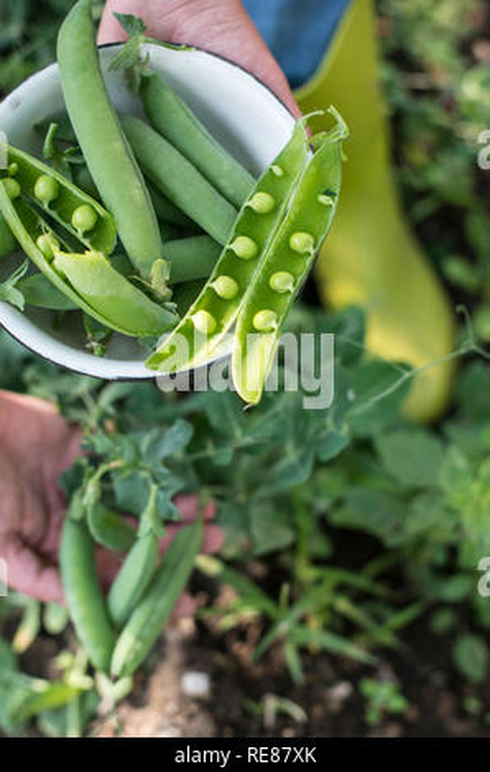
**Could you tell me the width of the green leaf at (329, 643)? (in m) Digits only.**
0.010

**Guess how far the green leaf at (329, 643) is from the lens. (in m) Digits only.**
0.611

